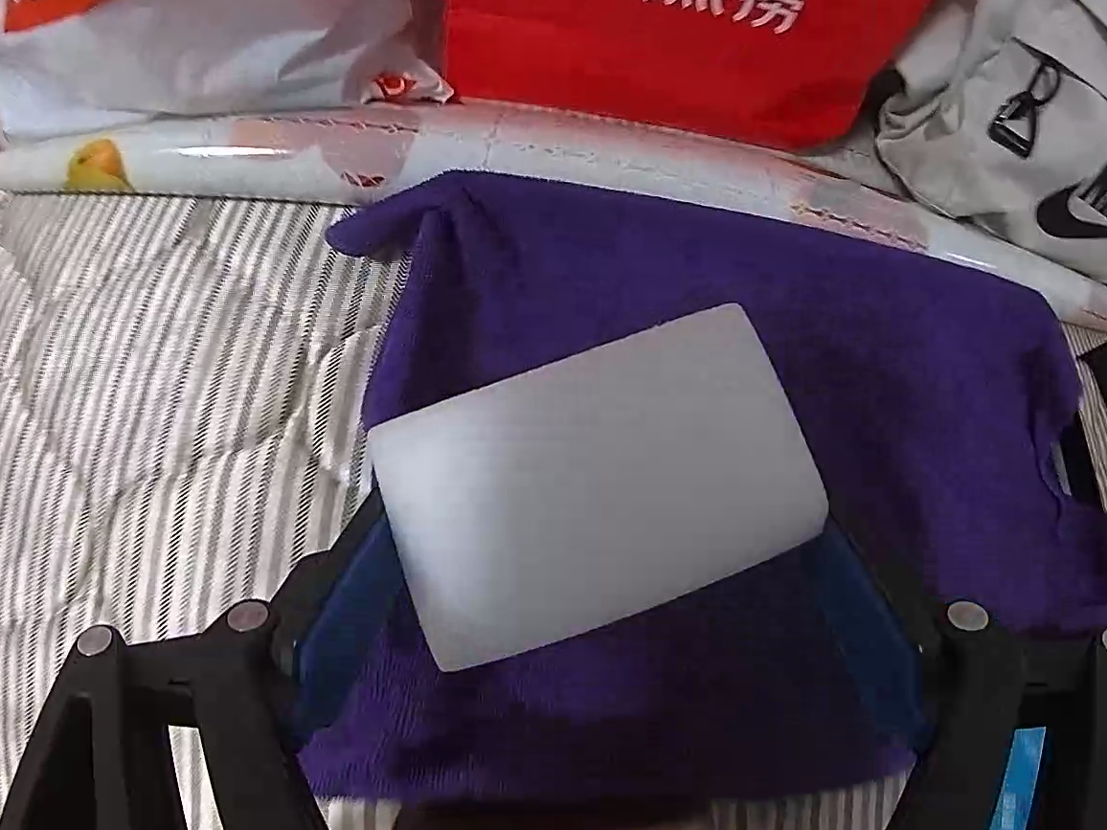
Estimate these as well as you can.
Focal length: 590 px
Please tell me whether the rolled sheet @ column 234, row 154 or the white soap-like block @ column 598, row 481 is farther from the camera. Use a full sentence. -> In terms of distance to the camera, between the rolled sheet @ column 234, row 154 and the white soap-like block @ column 598, row 481 the larger belongs to the rolled sheet.
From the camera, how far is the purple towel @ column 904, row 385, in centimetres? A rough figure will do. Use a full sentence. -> The range from the camera to the purple towel @ column 904, row 385 is 26 centimetres.
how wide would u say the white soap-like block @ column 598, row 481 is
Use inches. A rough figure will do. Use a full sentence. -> The width of the white soap-like block @ column 598, row 481 is 2 inches.
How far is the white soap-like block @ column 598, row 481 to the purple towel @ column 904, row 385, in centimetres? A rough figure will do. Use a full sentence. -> distance from the white soap-like block @ column 598, row 481 to the purple towel @ column 904, row 385 is roughly 21 centimetres
